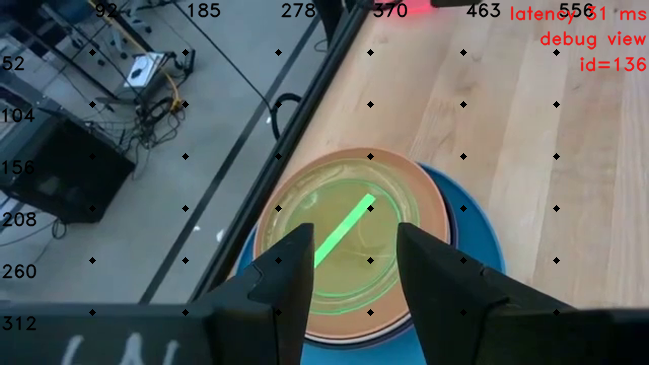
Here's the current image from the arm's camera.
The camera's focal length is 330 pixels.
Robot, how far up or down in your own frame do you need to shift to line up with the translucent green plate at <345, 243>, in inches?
4.1 in down
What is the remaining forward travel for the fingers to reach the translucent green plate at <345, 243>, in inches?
7.1 in
